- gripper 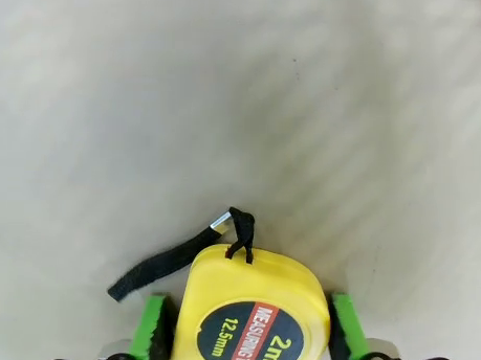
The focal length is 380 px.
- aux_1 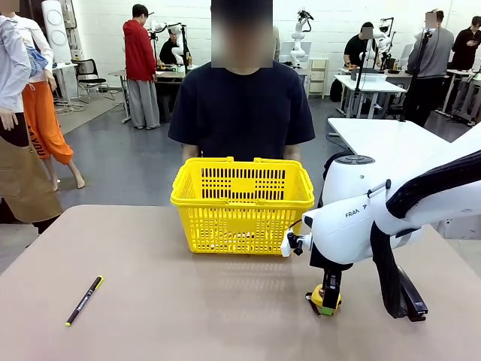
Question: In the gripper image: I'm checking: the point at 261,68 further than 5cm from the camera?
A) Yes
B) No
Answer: A)

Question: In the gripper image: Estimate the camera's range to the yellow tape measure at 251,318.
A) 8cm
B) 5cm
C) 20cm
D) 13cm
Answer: D)

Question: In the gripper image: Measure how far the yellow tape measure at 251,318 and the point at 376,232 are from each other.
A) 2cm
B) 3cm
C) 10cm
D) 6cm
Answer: D)

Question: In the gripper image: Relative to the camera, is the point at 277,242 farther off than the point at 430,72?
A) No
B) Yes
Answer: B)

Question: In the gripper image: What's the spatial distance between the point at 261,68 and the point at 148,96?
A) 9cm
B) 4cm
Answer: B)

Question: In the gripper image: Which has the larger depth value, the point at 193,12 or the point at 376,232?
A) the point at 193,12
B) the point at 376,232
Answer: B)

